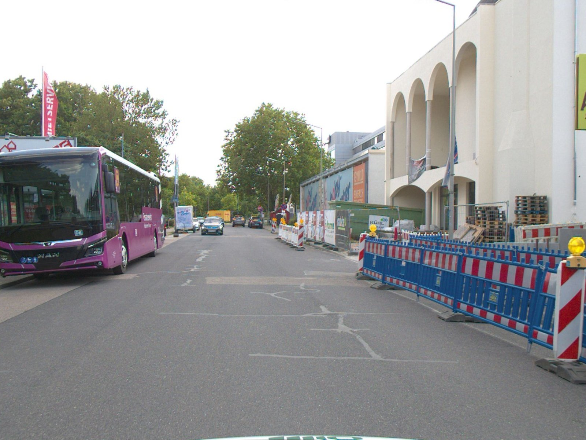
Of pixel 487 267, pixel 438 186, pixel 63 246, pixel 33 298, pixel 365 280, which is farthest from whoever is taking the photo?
pixel 438 186

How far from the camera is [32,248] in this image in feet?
44.9

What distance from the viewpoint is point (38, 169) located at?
13908 millimetres

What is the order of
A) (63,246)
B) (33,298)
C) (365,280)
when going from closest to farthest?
(33,298), (63,246), (365,280)

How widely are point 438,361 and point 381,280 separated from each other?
7707 millimetres

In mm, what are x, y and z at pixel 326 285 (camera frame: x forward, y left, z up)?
(13282, -753, -1404)

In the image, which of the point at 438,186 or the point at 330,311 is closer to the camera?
the point at 330,311

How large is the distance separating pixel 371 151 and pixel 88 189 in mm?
39462

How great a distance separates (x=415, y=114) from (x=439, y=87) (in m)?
2.86

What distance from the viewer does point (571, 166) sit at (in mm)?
24465

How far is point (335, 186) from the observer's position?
231 feet

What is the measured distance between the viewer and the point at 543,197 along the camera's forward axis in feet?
81.7

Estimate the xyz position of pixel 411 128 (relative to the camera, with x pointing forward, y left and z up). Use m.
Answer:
(47.23, -9.42, 6.91)

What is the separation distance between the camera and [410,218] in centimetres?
3900

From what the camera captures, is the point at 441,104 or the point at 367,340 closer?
the point at 367,340

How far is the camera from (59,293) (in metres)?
12.1

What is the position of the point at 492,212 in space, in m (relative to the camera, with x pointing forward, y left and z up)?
(25.07, -8.40, 0.32)

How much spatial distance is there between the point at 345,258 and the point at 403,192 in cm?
2525

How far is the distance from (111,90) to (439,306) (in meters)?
75.1

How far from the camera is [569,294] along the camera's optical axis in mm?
6456

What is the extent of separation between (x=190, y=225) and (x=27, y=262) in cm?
4537

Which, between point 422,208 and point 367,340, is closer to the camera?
point 367,340

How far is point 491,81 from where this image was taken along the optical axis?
29772 mm
